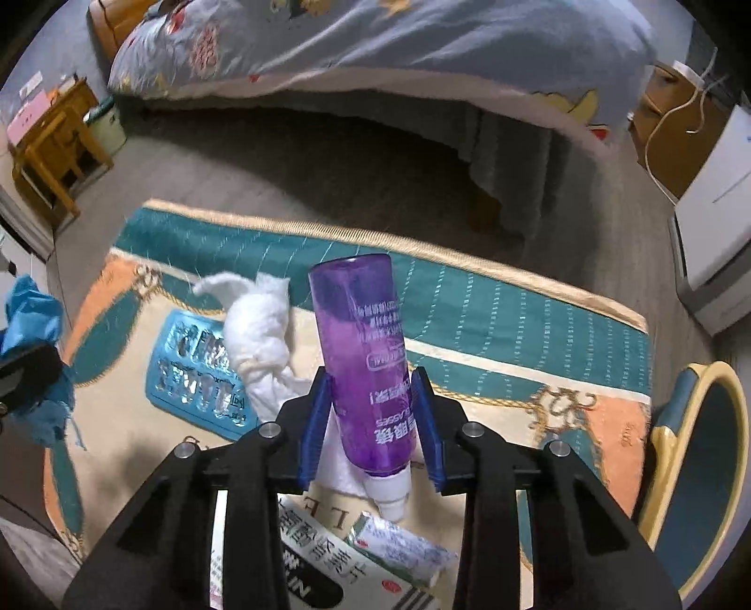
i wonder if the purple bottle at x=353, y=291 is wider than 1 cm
Yes.
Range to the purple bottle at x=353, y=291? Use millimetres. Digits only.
96
